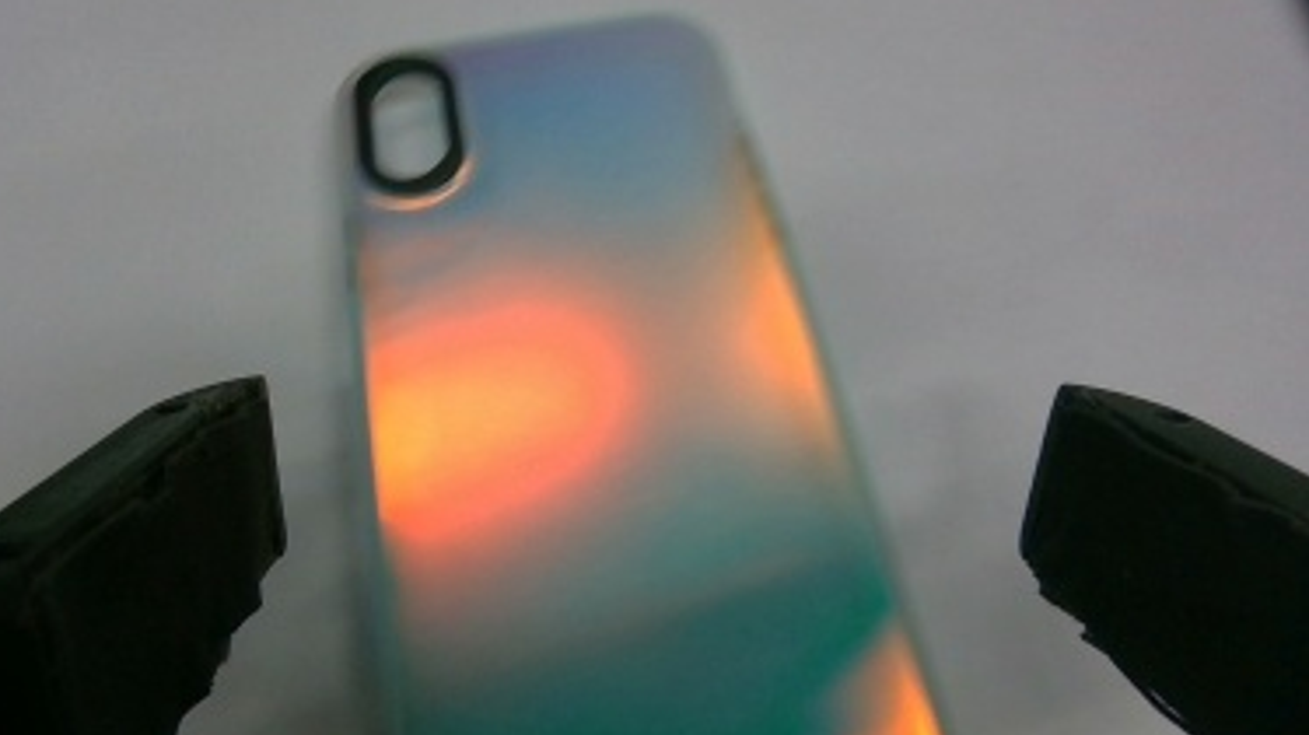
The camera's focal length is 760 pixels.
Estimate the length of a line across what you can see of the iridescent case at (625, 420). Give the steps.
Real size ≈ 8.3 cm
Endpoints: (342, 442), (841, 405)
Size in the image = sqrt((841 - 342)^2 + (442 - 405)^2) = 500 px
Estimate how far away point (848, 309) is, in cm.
13.5
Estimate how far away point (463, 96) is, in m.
0.147
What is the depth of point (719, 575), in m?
0.098
